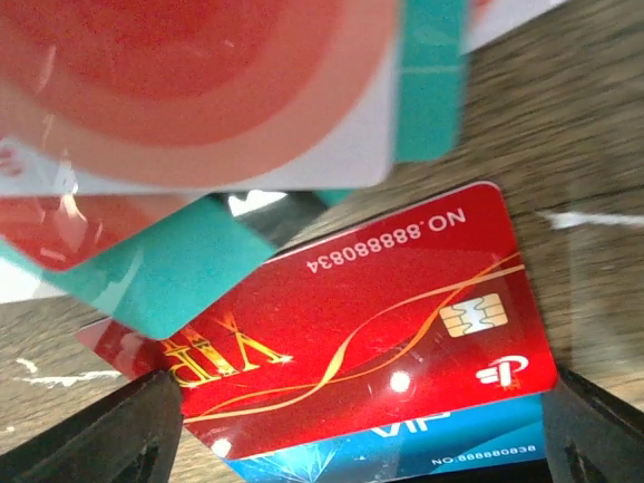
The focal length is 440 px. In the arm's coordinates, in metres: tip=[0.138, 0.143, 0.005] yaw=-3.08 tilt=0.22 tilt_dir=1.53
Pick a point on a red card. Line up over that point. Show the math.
Red card: at (402, 317)
Spot straight below the gripper: (361, 396)
Offset right in the picture ≈ 0.007 m
Offset up in the picture ≈ 0.026 m
Picture right, in the arm's axes = (cos(yaw), sin(yaw)) = (cos(-3.08), sin(-3.08)) = (-0.998, -0.062)
Picture up, in the arm's axes = (-sin(yaw), cos(yaw)) = (0.062, -0.998)
Move = offset right · picture right + offset up · picture up = 0.007 · (-0.998, -0.062) + 0.026 · (0.062, -0.998) = (-0.005, -0.026) m
Goal = tip + move = (0.138, 0.143) + (-0.005, -0.026) = (0.133, 0.117) m
Distance to move = √((-0.005)² + (-0.026)²) = 0.026 m
Lined up to begin with (within 0.02 m)? 0.026 ≥ 0.02, so no
